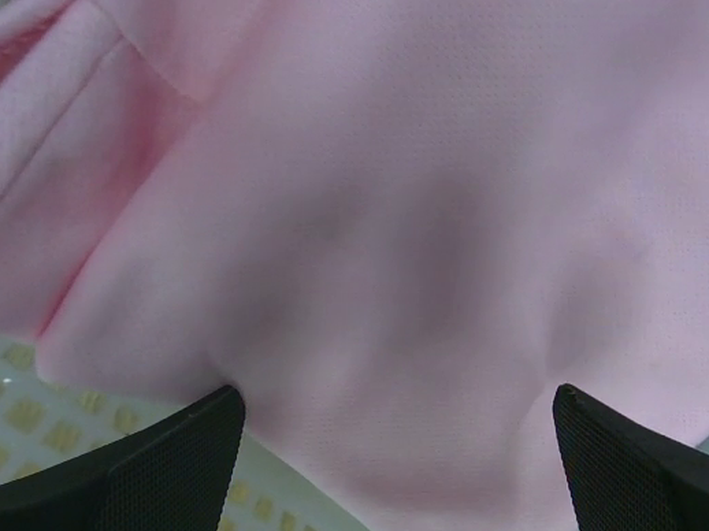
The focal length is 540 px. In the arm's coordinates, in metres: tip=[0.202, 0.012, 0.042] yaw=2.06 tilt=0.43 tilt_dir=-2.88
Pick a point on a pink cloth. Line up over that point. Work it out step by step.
Pink cloth: pixel (396, 216)
Spot straight below the gripper: (395, 398)
Offset right in the picture ~ 0.002 m
Offset up in the picture ~ 0.051 m
Picture right, in the arm's axes = (cos(yaw), sin(yaw)) = (cos(2.06), sin(2.06)) = (-0.470, 0.883)
Picture up, in the arm's axes = (-sin(yaw), cos(yaw)) = (-0.883, -0.470)
Move = offset right * picture right + offset up * picture up = 0.002 * (-0.470, 0.883) + 0.051 * (-0.883, -0.470) = (-0.046, -0.022) m
New position = tip + move = (0.202, 0.012) + (-0.046, -0.022) = (0.156, -0.010) m
Distance to move = sqrt((-0.046)**2 + (-0.022)**2) = 0.051 m
Lined up before the move (within 0.02 m)? 0.051 >= 0.02, so no
